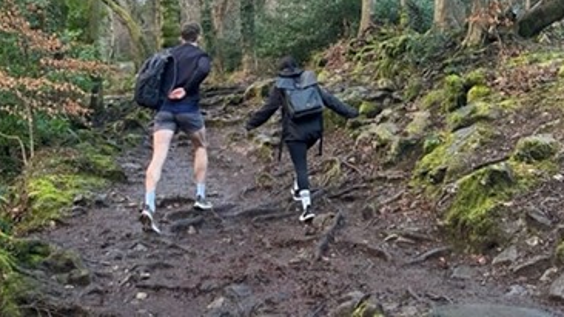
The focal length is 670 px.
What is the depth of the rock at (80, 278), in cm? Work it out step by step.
Edge pixels: (68, 277), (90, 277)
Real span ≈ 19.0 cm
Apparent span = 90 − 68 = 22 px
Distance from the camera = focal length × real span ÷ apparent span = 670 × 19.0 ÷ 22 = 578.6 cm
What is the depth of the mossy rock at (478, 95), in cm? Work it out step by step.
Edge pixels: (466, 96), (491, 90)
Real span ≈ 34.0 cm
Apparent span = √((491 − 466)² + (96 − 90)²) = 26 px
Distance from the camera = focal length × real span ÷ apparent span = 670 × 34.0 ÷ 26 = 876.2 cm
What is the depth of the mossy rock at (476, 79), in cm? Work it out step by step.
Edge pixels: (464, 80), (486, 75)
Real span ≈ 30.2 cm
Apparent span = √((486 − 464)² + (80 − 75)²) = 23 px
Distance from the camera = focal length × real span ÷ apparent span = 670 × 30.2 ÷ 23 = 879.7 cm
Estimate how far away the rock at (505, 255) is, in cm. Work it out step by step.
Edge pixels: (492, 264), (517, 250)
Real span ≈ 23.7 cm
Apparent span = √((517 − 492)² + (264 − 250)²) = 29 px
Distance from the camera = focal length × real span ÷ apparent span = 670 × 23.7 ÷ 29 = 547.6 cm
